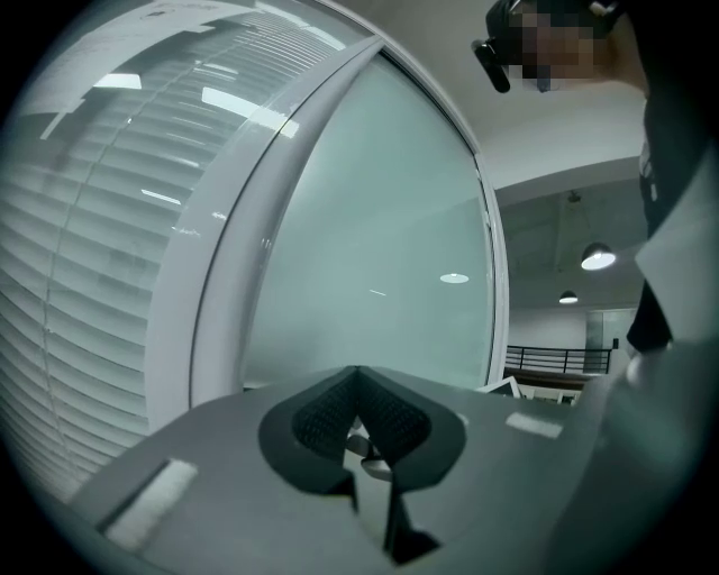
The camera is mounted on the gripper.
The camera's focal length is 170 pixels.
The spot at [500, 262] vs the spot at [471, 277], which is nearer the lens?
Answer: spot at [471, 277]
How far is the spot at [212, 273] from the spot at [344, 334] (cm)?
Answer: 15.2
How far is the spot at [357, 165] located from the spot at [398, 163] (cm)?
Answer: 12.0
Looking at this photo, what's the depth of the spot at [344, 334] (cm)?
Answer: 20.4
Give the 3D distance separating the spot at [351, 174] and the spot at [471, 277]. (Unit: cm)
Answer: 45.0
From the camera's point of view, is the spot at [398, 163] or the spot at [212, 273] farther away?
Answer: spot at [398, 163]
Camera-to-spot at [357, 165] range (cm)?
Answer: 23.6
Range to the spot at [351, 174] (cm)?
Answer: 22.6
